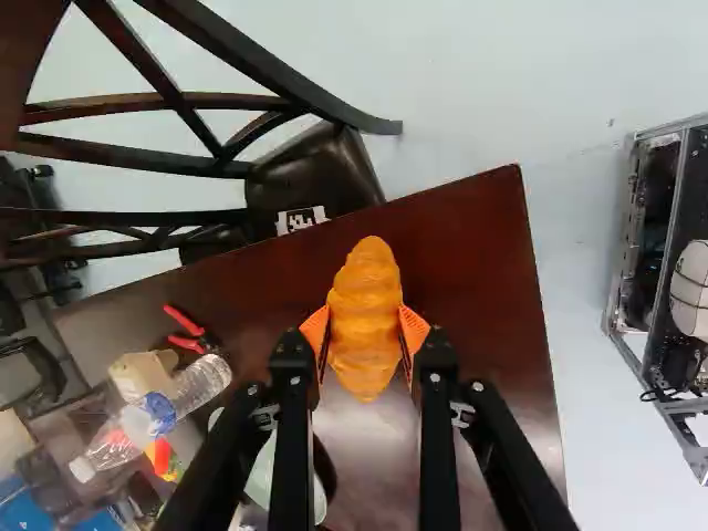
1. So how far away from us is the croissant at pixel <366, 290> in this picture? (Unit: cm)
About 17.3 cm.
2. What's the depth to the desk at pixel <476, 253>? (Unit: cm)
About 21.1 cm.
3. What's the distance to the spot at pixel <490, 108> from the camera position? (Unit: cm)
About 72.9 cm.
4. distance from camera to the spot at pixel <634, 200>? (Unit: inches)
About 25.5 in.
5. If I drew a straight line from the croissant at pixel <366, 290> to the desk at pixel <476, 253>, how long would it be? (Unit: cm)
About 9.9 cm.
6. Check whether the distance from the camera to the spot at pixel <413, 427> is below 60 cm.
Yep.
